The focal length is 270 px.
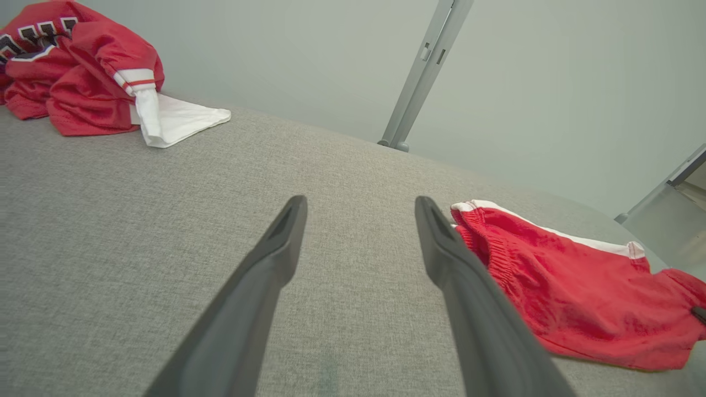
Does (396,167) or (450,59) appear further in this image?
(450,59)

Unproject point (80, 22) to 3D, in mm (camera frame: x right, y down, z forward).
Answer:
(-256, -157, 234)

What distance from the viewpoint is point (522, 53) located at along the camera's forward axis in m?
0.649

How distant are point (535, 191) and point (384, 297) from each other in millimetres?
433

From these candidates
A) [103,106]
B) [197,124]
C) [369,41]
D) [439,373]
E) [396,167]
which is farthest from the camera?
[369,41]

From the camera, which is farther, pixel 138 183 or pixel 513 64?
pixel 513 64

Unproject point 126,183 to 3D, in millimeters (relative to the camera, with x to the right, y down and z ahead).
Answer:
(-182, -5, 210)

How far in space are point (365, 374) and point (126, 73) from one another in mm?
298

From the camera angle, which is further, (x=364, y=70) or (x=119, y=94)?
(x=364, y=70)

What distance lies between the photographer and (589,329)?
23.1 centimetres

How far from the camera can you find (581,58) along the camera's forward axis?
659 millimetres

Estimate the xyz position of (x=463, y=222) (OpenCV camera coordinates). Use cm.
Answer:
(11.6, 3.5, 28.3)

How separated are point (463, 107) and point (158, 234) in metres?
0.743

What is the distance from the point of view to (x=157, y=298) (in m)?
0.156

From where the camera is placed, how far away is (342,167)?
326 millimetres

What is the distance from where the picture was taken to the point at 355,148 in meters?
0.388

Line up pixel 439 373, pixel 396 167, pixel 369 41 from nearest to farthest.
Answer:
1. pixel 439 373
2. pixel 396 167
3. pixel 369 41

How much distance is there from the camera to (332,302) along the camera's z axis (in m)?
0.188

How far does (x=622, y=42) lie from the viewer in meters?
0.637

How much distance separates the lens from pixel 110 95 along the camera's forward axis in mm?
244

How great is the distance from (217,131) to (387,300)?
0.258 metres

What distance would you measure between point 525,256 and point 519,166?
71.6cm

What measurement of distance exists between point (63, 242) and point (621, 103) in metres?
1.142
